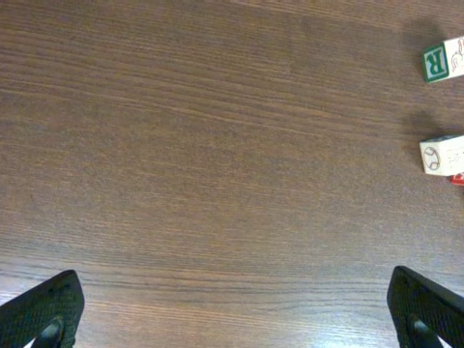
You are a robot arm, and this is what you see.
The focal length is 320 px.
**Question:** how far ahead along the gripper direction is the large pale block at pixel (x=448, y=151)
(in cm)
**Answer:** 17.9

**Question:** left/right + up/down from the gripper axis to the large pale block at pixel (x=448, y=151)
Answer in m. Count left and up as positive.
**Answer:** (-0.181, -0.027)

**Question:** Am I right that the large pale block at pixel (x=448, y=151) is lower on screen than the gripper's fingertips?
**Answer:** no

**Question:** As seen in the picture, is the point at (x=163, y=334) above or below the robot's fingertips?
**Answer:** below

